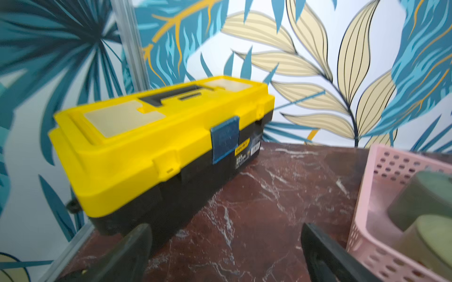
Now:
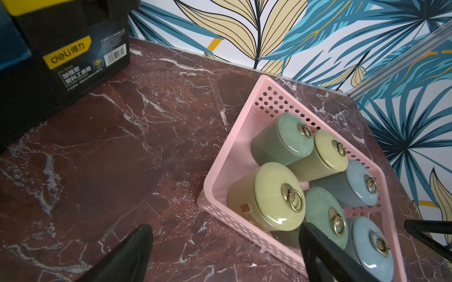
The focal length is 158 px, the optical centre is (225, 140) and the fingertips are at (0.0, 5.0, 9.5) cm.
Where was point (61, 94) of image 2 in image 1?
[232, 171]
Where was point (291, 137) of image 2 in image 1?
[448, 192]
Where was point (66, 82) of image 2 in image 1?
[236, 163]
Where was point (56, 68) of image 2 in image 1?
[236, 155]
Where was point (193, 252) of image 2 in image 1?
out of view
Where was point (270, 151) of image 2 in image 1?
[421, 212]
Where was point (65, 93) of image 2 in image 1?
[234, 170]
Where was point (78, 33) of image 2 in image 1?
[246, 136]
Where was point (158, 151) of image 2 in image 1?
[290, 211]
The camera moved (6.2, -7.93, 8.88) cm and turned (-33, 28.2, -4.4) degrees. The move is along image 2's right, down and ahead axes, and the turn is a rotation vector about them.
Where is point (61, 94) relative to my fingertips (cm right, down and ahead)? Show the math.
In image 1: (232, 171)
Lens distortion: small
Without the rotation = (232, 171) rotated by (33, -28.2, 4.4) degrees = (145, 69)
Shift in x = 145 - 61 = 84 px
Pixels from centre = 145 - 225 = -80 px
Depth = (focal length * move right - pixels from centre * move ahead) / shift = (158 * 6.2 - (-80) * 8.88) / 84 = (979.6 - (-710.4)) / 84 = 1690 / 84 = 20.1 cm
Right of the camera ~ -20.9 cm
Down from the camera ~ -5.5 cm
Offset = (right, down, depth) - fingertips = (-20.9, -5.5, 20.1) - (0.0, 5.0, 9.5) = (-20.9, -10.5, 10.6) cm
If I closed now, would that point be between the fingertips? no
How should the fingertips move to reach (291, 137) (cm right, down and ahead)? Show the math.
In image 1: (448, 192)
Lens distortion: small, but non-square pixels can throw off triangulation
Depth by eye ~ 25.5 cm
Right of the camera ~ 10.5 cm
Down from the camera ~ -0.4 cm
Offset = (right, down, depth) - fingertips = (10.5, -0.4, 25.5) - (0.0, 5.0, 9.5) = (10.5, -5.4, 16.0) cm
If I closed now, would that point be between the fingertips? no
